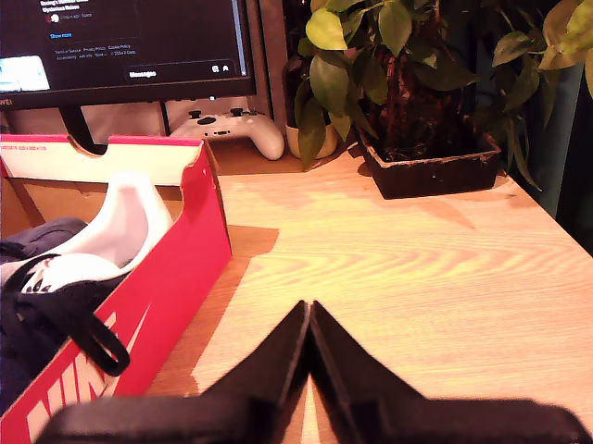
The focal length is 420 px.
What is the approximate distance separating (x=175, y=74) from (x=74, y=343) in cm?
31.7

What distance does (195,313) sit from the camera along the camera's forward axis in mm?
321

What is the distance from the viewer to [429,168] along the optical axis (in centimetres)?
43.2

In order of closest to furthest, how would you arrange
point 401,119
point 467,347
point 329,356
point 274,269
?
point 329,356, point 467,347, point 274,269, point 401,119

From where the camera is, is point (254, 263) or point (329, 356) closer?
point (329, 356)

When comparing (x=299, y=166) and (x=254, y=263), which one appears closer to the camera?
(x=254, y=263)

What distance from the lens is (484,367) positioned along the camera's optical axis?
261 mm

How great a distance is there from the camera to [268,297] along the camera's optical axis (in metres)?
0.33

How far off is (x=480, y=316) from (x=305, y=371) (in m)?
0.23

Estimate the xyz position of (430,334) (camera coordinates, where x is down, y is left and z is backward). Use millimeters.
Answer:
(77, -87, -287)

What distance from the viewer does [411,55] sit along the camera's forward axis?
40.1cm

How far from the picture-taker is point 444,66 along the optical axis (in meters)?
0.41

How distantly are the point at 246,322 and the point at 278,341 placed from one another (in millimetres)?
216

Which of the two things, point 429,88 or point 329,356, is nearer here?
point 329,356

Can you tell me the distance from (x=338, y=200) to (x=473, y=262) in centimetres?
15.9

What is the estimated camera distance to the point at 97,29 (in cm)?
41.9

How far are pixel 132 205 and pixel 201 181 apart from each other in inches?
2.01

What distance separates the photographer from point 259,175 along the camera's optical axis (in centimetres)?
52.7

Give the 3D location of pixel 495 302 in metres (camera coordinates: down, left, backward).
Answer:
(0.059, -0.140, -0.307)

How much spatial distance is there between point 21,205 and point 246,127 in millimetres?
282

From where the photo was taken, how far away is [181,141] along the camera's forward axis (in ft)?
1.05

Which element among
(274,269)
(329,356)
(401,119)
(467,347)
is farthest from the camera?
(401,119)

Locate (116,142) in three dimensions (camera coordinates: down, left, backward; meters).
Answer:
(-0.063, 0.148, -0.337)
